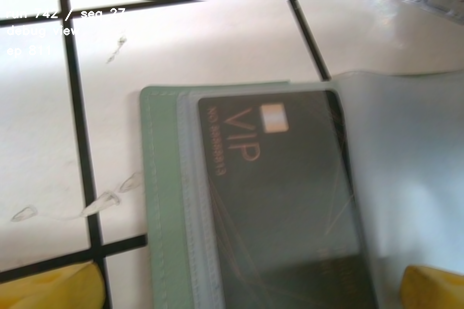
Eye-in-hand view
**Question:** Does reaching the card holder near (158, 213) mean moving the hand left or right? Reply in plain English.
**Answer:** To reach the card holder near (158, 213), the hand has to go left.

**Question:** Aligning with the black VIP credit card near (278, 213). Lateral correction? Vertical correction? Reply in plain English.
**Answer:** The lateral and vertical move bringing the gripper in line with the black VIP credit card near (278, 213) is 9 mm to the right and 15 mm up.

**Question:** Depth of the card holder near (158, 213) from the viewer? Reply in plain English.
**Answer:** From the lens, the card holder near (158, 213) is about 96 mm away.

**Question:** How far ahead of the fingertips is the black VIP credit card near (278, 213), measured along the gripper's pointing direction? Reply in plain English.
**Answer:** The approach-axis offset between the TCP and the black VIP credit card near (278, 213) is 14 mm.

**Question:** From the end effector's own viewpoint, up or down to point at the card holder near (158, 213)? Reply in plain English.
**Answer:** Per the wrist feed, pointing the jaws at the card holder near (158, 213) needs a move up.

